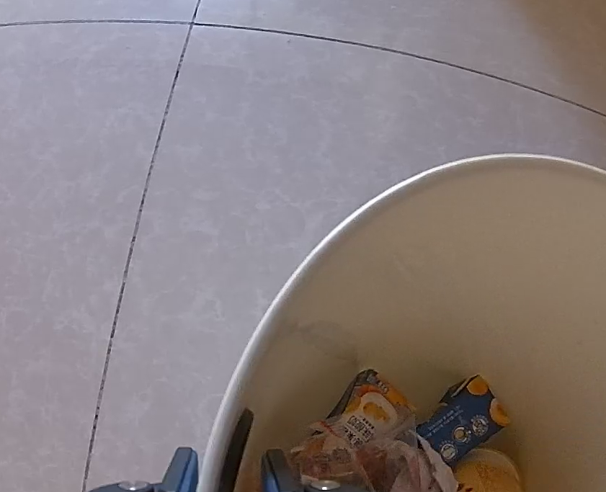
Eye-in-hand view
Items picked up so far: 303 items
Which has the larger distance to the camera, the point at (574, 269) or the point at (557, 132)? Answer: point at (557, 132)
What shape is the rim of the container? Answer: The rim is round.
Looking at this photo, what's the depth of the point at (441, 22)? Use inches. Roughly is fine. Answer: 21
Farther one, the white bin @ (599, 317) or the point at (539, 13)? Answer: point at (539, 13)
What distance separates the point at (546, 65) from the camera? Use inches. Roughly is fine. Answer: 21
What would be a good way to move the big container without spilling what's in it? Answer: Hold its rim and keep it upright
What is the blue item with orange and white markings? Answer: A small printed carton or package
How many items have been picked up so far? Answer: So far, 303 items have been picked up.
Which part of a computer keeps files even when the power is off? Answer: The storage drive
